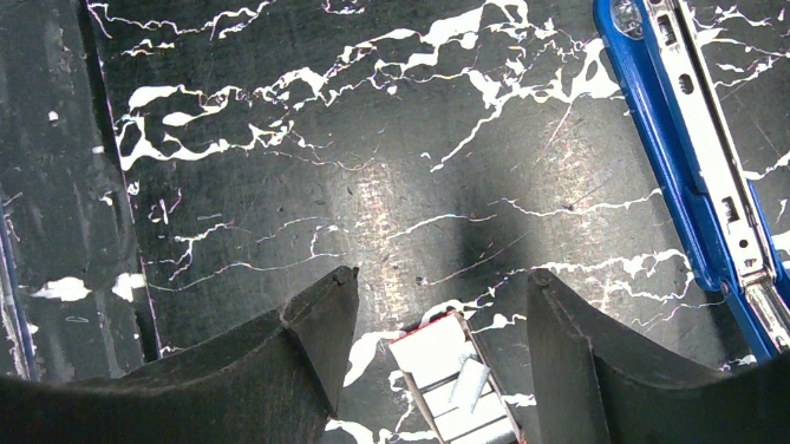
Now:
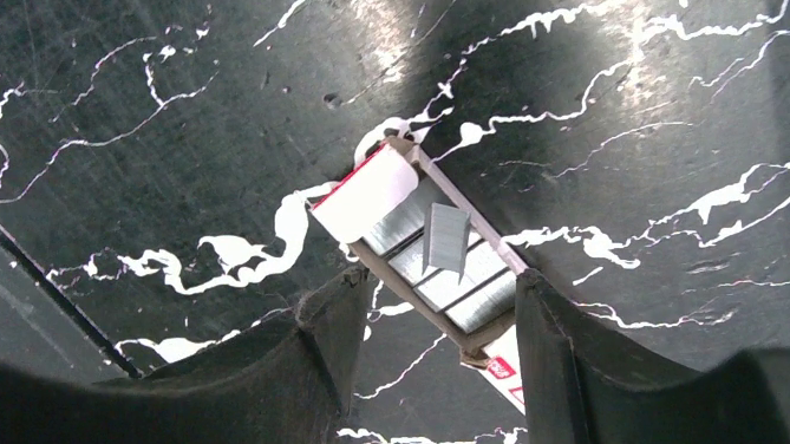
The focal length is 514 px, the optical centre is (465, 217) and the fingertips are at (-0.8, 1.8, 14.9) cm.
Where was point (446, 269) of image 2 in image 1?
[461, 408]
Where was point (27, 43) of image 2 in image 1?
[250, 202]
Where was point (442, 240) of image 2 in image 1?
[466, 386]
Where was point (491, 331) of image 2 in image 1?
out of view
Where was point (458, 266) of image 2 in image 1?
[470, 407]
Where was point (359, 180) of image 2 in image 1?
[424, 333]
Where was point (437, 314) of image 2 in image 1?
[445, 443]
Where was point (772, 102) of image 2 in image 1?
[678, 343]
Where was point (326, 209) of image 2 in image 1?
[394, 348]
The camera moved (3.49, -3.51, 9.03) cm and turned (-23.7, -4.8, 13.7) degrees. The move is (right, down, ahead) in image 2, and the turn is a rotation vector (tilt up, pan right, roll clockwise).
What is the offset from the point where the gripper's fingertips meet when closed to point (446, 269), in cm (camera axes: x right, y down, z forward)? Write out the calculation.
Same point in image 1: (461, 408)
Lens distortion: small
With the camera's turn undone = (461, 408) rotated by (23.7, 4.8, -13.7) degrees = (521, 180)
Shift in y = 180 - 269 = -89 px
Pixels from centre = 180 - 217 = -37 px
Depth = (focal length * move down - pixels from centre * move ahead) / shift = (514 * (-3.51) - (-37) * 9.03) / (-89) = (-1804.14 - (-334.11)) / (-89) = -1470.03 / (-89) = 16.5 cm
Right of the camera = (x - centre x) * depth / focal length = (446 - 465) * 16.5 / 514 = -0.6 cm
Down from the camera = (y - centre y) * depth / focal length = (269 - 217) * 16.5 / 514 = 1.7 cm
Offset = (right, down, depth) - fingertips = (-0.6, 1.7, 16.5) - (-0.8, 1.8, 14.9) = (0.2, -0.1, 1.6) cm
If I closed now, would that point be between the fingertips? maybe
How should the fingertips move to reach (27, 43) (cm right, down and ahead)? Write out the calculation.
Same point in image 1: (250, 202)
Lens distortion: small
With the camera's turn undone = (250, 202) rotated by (23.7, 4.8, -13.7) degrees = (260, 32)
Shift in x = 260 - 27 = 233 px
Pixels from centre = 260 - 465 = -205 px
Depth = (focal length * move right - pixels from centre * move ahead) / shift = (514 * 3.49 - (-205) * 9.03) / 233 = (1793.86 - (-1851.15)) / 233 = 3645.01 / 233 = 15.6 cm
Right of the camera ≈ -13.5 cm
Down from the camera ≈ -5.4 cm
Offset = (right, down, depth) - fingertips = (-13.5, -5.4, 15.6) - (-0.8, 1.8, 14.9) = (-12.7, -7.2, 0.7) cm
If I closed now, would that point be between the fingertips? no
